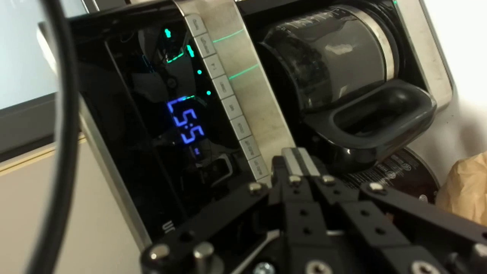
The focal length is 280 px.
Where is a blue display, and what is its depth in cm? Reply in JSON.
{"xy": [188, 114], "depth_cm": 19.5}
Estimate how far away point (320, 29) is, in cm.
28.2
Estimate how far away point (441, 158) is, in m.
0.36
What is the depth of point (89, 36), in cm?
17.3
